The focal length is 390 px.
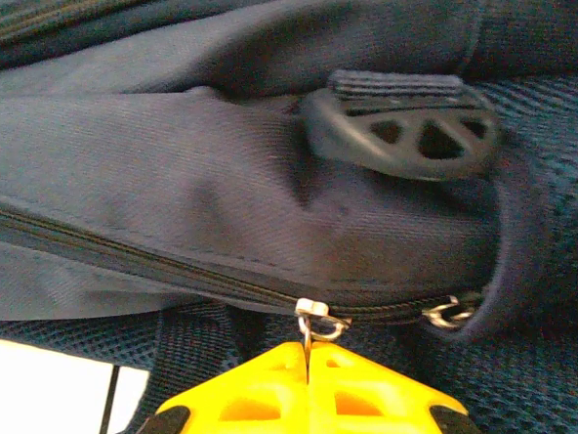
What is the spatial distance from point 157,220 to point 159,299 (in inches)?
1.62

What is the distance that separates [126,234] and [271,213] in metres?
0.035

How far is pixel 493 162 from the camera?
0.080 meters

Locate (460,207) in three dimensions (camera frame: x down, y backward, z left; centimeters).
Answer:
(-0.2, -8.8, -4.0)

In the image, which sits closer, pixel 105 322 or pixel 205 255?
pixel 205 255

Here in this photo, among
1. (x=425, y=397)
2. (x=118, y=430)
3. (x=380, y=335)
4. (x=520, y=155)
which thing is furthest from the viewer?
(x=118, y=430)

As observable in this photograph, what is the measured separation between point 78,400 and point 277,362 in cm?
12.3

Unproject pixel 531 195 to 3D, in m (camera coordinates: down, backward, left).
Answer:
(-0.005, -0.082, -0.053)

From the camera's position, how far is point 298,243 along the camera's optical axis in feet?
0.282

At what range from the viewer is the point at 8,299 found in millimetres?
115

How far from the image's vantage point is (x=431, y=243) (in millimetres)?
86

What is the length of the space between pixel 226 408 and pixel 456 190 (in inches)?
2.67

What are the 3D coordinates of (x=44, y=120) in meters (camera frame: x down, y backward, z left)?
(-0.023, -0.093, 0.058)

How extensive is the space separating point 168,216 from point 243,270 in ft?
0.069

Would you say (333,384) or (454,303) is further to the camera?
(454,303)

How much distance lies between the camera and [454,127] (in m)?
0.080

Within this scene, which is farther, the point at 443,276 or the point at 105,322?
the point at 105,322

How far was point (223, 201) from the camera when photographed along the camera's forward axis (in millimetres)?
87

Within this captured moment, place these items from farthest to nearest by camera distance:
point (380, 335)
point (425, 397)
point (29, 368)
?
point (29, 368), point (380, 335), point (425, 397)

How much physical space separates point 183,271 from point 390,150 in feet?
0.180

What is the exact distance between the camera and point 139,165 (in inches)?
3.50

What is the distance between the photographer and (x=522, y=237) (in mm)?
81

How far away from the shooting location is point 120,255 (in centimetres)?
9.2
